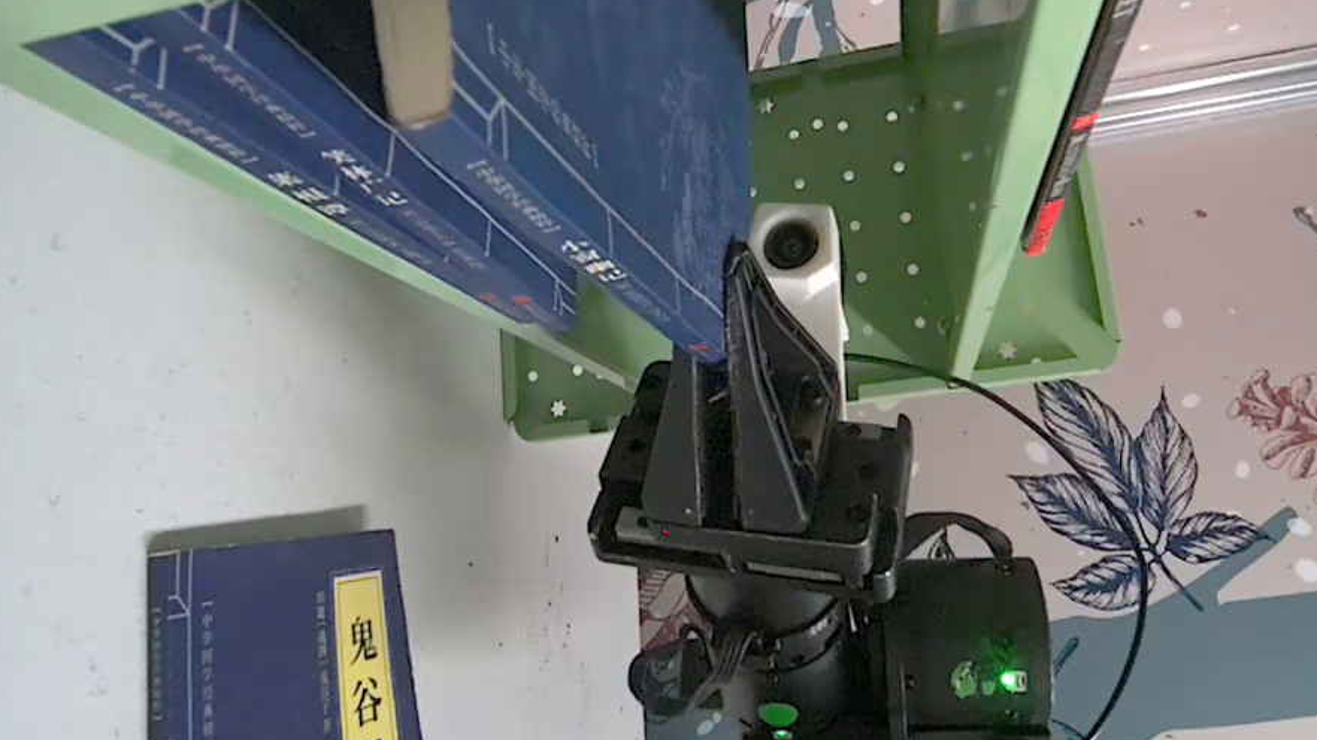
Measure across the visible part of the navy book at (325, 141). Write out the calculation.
Actual size ≈ 2.2 cm
Opposite edges: (293, 198), (352, 94)
Apparent size = √((352 - 293)² + (198 - 94)²) = 120 px
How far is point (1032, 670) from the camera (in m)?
0.354
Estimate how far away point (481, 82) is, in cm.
17.3
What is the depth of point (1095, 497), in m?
0.846
